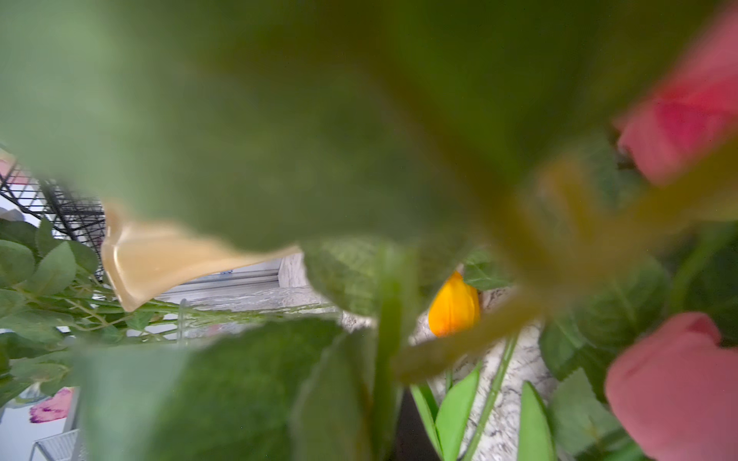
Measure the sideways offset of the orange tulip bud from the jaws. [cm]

right: 5.4

